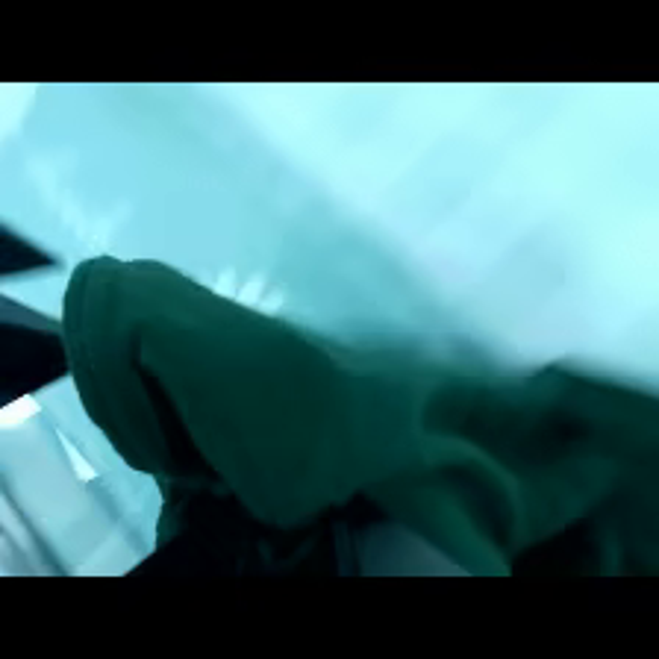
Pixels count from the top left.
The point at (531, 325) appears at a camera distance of 38 cm.
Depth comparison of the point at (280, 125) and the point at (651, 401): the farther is the point at (280, 125).
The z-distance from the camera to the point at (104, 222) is 49 cm.
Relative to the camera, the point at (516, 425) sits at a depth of 35 cm.
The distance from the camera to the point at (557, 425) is 35 cm.
